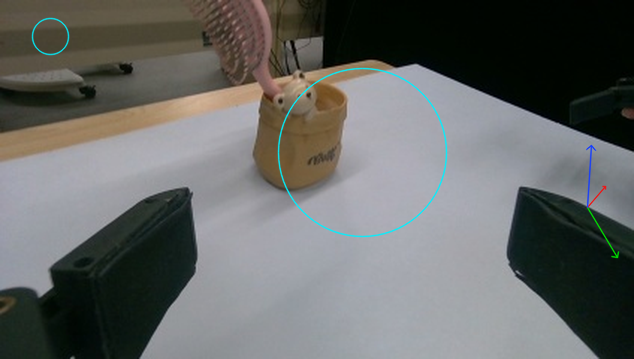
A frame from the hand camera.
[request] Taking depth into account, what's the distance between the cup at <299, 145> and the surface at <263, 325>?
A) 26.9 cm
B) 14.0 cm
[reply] B
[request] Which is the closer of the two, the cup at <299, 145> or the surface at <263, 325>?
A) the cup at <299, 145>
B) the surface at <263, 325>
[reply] B
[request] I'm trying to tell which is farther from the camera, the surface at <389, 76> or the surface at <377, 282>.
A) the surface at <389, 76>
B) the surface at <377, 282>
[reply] A
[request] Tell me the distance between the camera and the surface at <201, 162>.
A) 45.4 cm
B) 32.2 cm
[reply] B
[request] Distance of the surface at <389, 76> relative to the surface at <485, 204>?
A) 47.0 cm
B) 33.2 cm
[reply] B
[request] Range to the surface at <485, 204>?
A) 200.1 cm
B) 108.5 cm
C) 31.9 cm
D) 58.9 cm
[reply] C
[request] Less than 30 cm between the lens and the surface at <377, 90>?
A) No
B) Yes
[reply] A
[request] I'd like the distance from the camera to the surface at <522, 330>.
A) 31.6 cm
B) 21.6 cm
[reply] B
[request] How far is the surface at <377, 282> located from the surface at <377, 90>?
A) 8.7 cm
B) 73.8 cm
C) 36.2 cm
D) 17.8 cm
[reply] C
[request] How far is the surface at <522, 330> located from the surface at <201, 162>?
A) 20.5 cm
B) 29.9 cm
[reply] B
